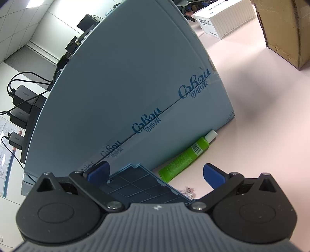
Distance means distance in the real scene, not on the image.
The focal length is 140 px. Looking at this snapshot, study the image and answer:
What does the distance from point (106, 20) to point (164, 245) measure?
18.4cm

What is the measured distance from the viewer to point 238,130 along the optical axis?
11.86 inches

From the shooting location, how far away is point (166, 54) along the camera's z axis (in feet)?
0.545

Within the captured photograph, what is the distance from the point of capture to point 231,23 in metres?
0.404

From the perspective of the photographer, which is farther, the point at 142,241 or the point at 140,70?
the point at 140,70

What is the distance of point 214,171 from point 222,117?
0.231 meters

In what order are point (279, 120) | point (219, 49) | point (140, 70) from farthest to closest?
point (219, 49) > point (279, 120) > point (140, 70)

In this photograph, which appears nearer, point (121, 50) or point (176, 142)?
point (121, 50)

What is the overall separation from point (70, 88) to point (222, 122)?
0.316 meters

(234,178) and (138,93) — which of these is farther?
(138,93)

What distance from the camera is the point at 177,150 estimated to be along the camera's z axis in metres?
0.348

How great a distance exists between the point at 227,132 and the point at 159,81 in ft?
0.739

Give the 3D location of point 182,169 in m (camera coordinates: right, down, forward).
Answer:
(0.067, 0.106, 0.353)

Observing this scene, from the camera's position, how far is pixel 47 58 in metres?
2.749

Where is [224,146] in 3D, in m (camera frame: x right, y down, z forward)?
(0.159, 0.043, 0.310)

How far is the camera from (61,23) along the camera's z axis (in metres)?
2.307

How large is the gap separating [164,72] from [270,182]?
0.561 feet

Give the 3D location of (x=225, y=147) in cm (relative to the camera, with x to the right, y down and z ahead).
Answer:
(16.0, 4.4, 30.8)

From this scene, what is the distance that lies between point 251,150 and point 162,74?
24.7cm

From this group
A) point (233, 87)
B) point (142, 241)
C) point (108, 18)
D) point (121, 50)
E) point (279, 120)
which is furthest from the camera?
point (233, 87)

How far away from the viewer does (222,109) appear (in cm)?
29.0

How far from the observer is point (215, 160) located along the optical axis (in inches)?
12.22

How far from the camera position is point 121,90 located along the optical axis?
0.180 metres
